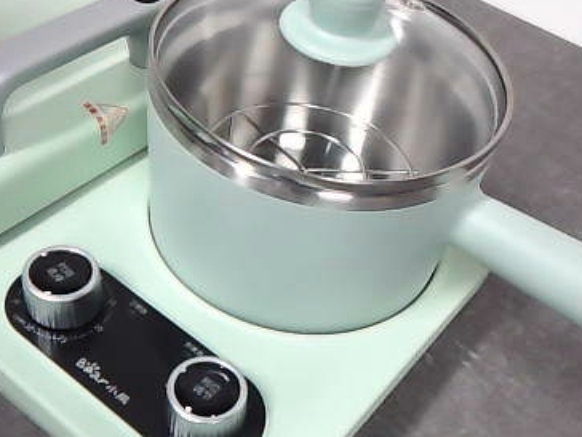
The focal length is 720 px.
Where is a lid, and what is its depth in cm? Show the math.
Position in the image: (334, 58)
Edge pixels: (149, 80), (507, 80)
Apparent span = 507 − 149 = 358 px
True span ≈ 15.7 cm
Depth = focal length × true span ÷ apparent span = 720 × 15.7 ÷ 358 = 31.6 cm
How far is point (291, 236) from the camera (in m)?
0.286
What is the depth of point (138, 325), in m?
0.325
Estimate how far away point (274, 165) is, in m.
0.266
